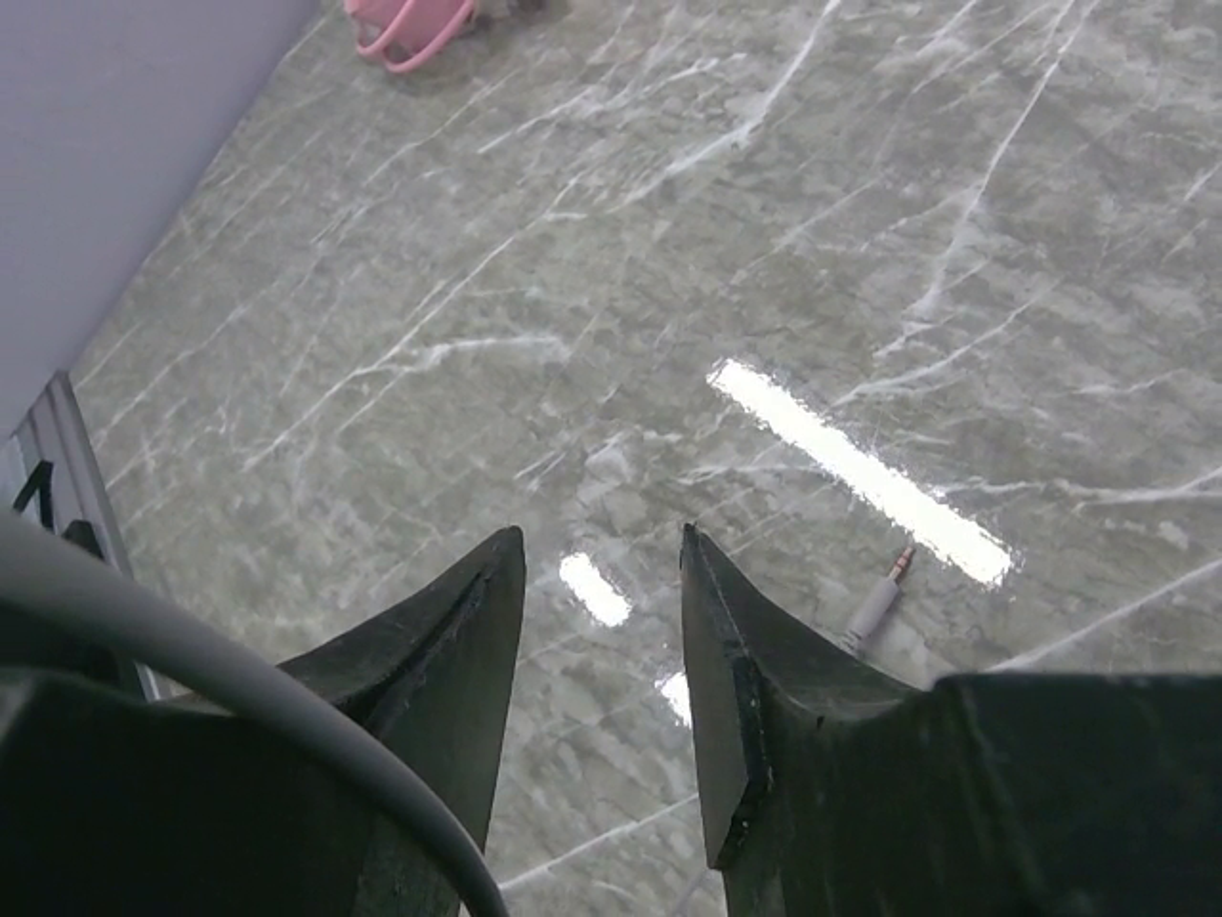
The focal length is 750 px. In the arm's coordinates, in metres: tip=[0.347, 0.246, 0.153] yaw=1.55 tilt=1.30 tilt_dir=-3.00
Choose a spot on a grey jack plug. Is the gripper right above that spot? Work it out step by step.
Grey jack plug: pixel (884, 593)
Where the gripper would land: (821, 637)
Offset right in the image ~ 0.024 m
Offset up in the image ~ 0.012 m
Image right, in the arm's axes = (cos(yaw), sin(yaw)) = (cos(1.55), sin(1.55)) = (0.021, 1.000)
Image up, in the arm's axes = (-sin(yaw), cos(yaw)) = (-1.000, 0.021)
Move = offset right * image right + offset up * image up = 0.024 * (0.021, 1.000) + 0.012 * (-1.000, 0.021) = (-0.011, 0.024) m
Goal = tip + move = (0.347, 0.246) + (-0.011, 0.024) = (0.336, 0.270) m
Distance to move = sqrt((-0.011)**2 + 0.024**2) = 0.026 m
Lined up (within 0.02 m)? 0.026 >= 0.02, so no
